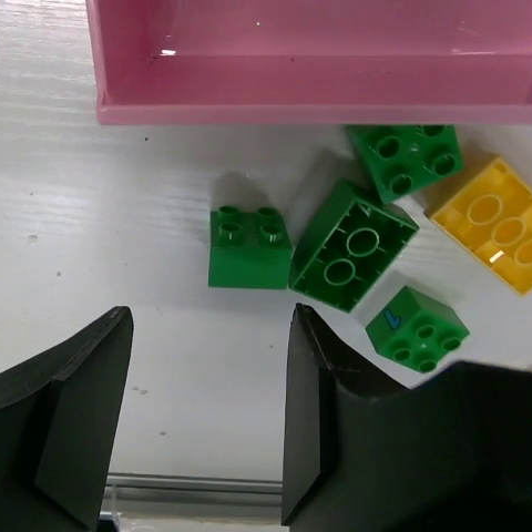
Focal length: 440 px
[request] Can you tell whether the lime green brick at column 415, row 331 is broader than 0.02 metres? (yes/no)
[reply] Yes.
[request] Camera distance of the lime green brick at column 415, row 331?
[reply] About 7.8 inches.
